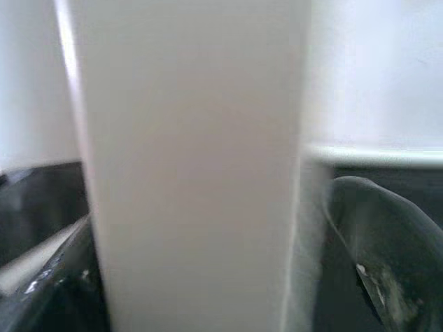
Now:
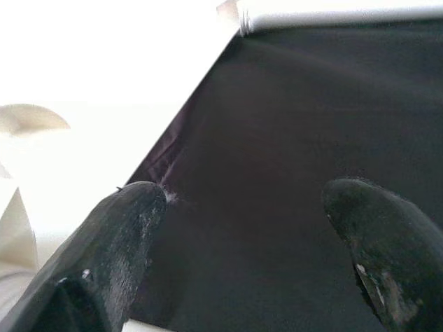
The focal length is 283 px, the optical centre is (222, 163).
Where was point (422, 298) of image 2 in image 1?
on the gripper
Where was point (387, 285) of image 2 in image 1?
on the gripper
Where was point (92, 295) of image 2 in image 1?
on the gripper
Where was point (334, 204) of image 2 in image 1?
on the gripper
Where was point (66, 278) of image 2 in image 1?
on the gripper
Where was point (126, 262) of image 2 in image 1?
on the gripper
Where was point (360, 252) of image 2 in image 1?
on the gripper
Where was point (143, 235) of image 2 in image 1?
on the gripper
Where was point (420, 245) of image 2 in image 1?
on the gripper
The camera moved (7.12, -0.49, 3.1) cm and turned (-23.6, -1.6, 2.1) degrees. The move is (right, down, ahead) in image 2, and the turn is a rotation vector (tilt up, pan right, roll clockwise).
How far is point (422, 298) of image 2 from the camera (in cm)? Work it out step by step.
Match in image 1: it moves with the camera, so can't triangulate
Depth ≈ 5.8 cm
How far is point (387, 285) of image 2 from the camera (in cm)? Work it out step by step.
Match in image 1: it moves with the camera, so can't triangulate
Depth ≈ 6.7 cm
